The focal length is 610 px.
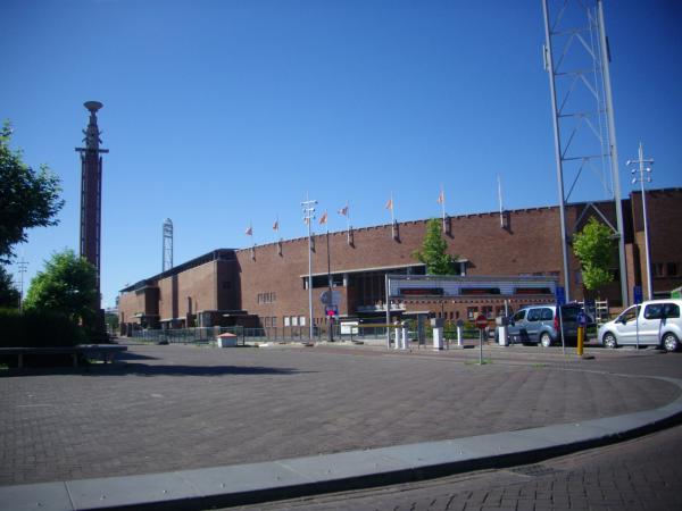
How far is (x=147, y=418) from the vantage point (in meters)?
10.2

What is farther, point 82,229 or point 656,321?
point 82,229

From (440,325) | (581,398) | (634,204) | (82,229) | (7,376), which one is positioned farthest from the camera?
(82,229)

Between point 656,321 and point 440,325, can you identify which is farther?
point 440,325

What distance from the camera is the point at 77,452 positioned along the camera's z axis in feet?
25.5

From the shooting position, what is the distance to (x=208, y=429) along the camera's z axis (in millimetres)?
9234

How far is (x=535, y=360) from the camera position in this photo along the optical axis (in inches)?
885

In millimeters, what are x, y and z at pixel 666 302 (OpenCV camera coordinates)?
(12220, 1770, 22906)

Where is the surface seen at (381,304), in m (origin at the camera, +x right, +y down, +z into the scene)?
(4.95, 6.07, 74.88)

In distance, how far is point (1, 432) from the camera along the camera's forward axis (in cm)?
898

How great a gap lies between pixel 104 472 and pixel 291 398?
19.6ft

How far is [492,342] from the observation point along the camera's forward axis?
114 feet

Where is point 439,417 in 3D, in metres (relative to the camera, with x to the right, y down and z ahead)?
(1.64, 2.70, 10.17)

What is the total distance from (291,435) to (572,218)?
55220 millimetres

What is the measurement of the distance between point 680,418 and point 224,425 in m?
7.47

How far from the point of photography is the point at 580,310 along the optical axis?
29.1 metres

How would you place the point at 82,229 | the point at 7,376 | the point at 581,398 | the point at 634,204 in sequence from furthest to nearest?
the point at 82,229 → the point at 634,204 → the point at 7,376 → the point at 581,398

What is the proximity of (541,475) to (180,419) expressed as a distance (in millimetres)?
5839

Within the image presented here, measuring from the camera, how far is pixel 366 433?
895cm

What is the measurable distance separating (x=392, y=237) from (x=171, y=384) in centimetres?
5693

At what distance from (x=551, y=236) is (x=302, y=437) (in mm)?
55559

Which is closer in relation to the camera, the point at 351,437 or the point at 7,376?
the point at 351,437

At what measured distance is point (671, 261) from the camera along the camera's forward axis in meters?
55.1
